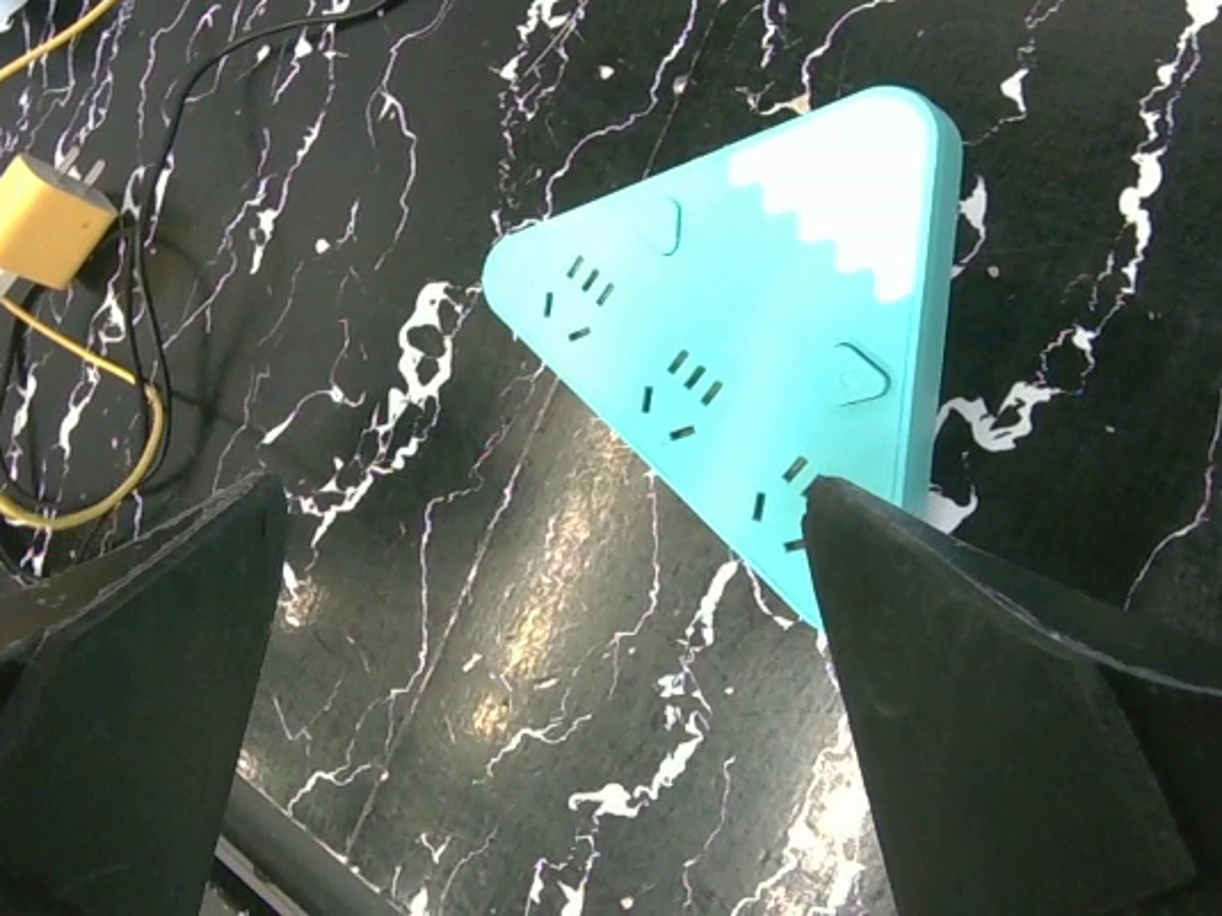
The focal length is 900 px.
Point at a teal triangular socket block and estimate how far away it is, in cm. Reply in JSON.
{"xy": [741, 309], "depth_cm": 23.0}
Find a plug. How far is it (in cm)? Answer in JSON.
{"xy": [35, 229], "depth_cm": 36.3}
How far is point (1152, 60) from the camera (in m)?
0.23
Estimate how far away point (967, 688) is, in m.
0.09
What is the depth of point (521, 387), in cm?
30.1
